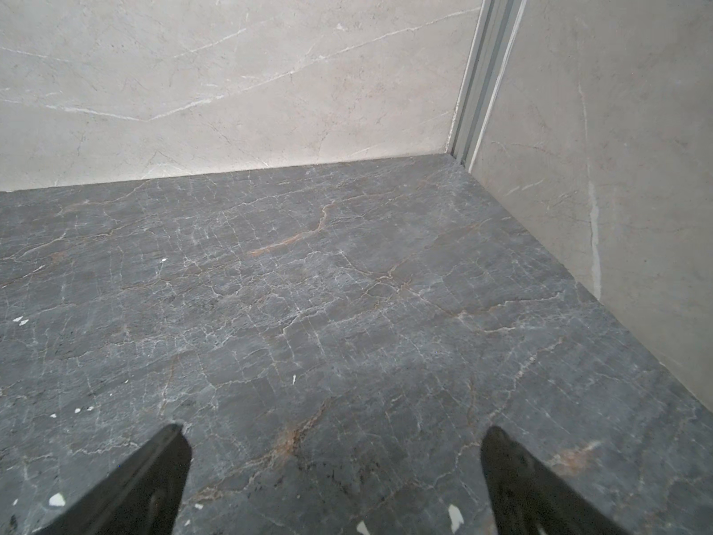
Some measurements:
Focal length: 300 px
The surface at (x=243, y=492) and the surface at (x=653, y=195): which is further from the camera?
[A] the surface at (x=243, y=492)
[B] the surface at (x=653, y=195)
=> B
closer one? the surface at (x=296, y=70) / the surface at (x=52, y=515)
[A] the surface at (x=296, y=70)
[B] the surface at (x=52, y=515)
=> B
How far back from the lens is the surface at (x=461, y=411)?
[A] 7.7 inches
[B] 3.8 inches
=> A
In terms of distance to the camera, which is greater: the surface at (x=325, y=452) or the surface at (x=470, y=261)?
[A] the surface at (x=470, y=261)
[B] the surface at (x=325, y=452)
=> A
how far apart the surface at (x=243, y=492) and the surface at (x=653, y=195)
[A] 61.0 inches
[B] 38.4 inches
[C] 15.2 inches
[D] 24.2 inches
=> C
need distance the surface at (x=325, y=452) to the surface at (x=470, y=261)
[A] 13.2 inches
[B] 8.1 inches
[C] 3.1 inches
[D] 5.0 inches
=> B
